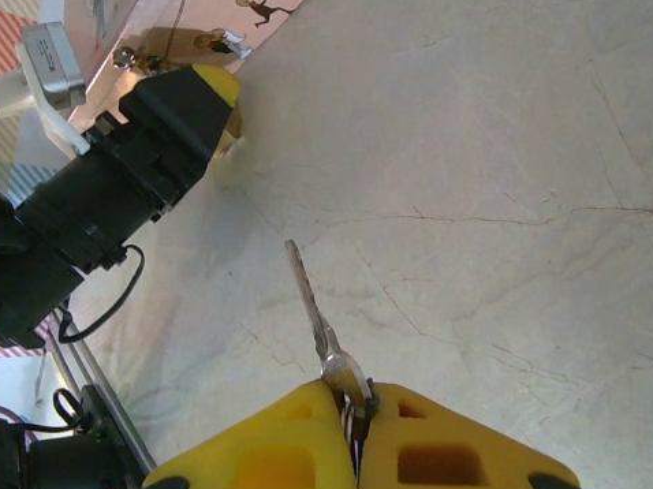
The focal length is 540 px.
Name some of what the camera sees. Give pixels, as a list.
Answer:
- thin silver key (312, 303)

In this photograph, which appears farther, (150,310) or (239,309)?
(150,310)

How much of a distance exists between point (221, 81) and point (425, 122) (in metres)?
0.15

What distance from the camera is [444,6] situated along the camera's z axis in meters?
0.24

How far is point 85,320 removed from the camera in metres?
0.63

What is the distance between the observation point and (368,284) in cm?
26.3

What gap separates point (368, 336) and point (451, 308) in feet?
0.17

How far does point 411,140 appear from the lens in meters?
0.25

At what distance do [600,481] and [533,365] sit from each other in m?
0.04

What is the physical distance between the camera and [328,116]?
11.70 inches

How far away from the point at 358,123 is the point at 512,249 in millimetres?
114

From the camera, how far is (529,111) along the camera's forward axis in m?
0.20

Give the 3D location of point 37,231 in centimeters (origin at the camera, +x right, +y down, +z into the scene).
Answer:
(-15.3, -0.7, 29.0)

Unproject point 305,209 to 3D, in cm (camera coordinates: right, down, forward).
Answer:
(-1.2, -2.0, 30.8)

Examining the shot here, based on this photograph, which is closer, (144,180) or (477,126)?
(477,126)

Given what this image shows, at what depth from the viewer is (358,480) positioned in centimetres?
6.4

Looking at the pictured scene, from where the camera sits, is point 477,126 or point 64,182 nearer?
point 477,126

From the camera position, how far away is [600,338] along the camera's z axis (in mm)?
173
